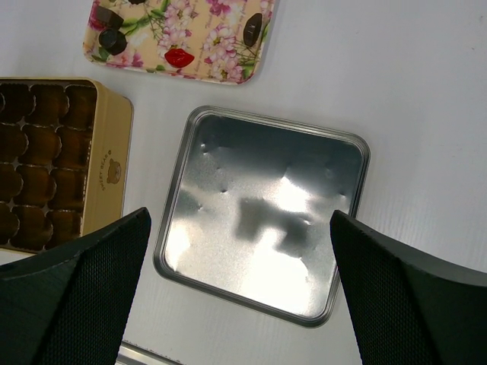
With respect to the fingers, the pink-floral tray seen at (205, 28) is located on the left.
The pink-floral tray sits 323 mm from the camera.
